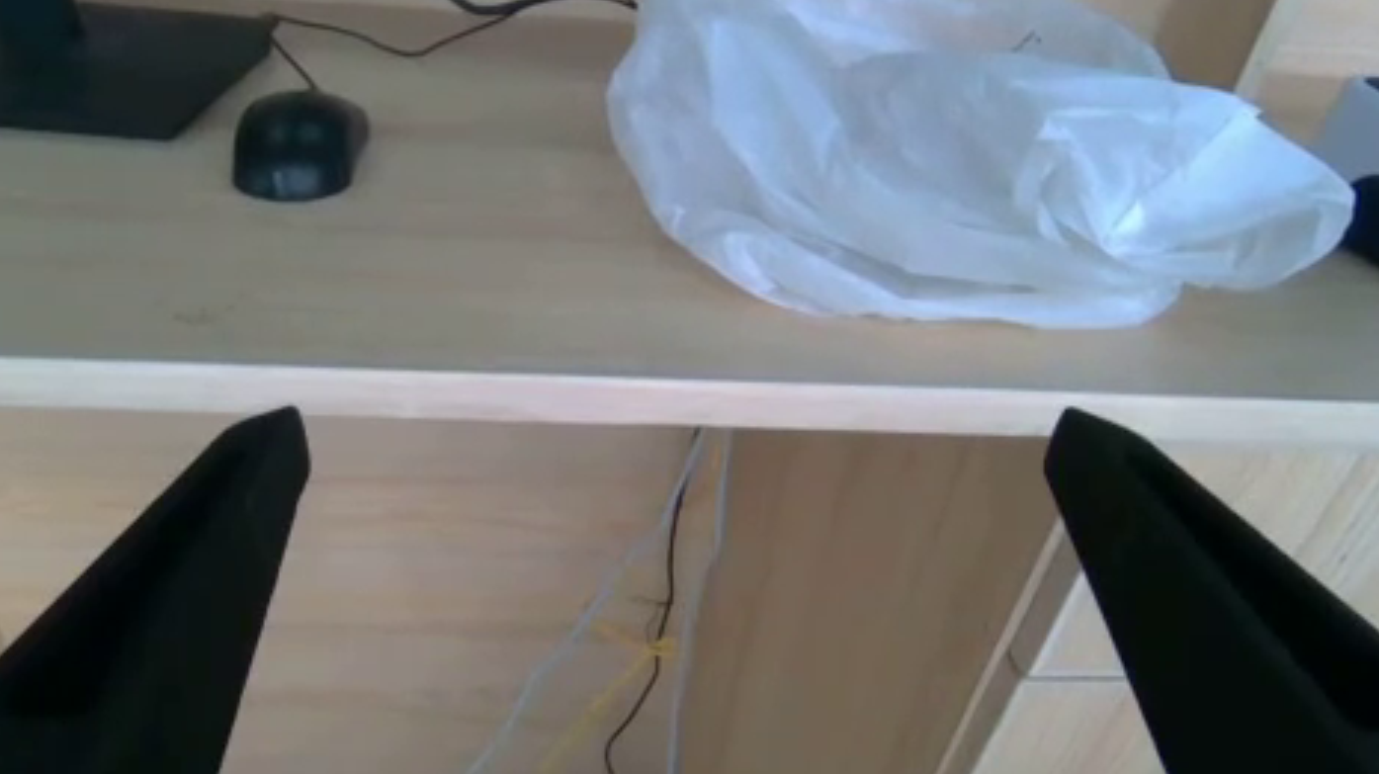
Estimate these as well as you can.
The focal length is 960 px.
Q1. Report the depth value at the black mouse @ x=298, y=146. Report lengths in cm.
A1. 41.6 cm

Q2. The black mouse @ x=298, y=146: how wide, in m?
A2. 0.053 m

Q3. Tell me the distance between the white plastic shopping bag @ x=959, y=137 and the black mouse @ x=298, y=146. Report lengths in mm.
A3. 275 mm

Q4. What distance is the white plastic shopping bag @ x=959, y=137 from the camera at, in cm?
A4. 29.2 cm

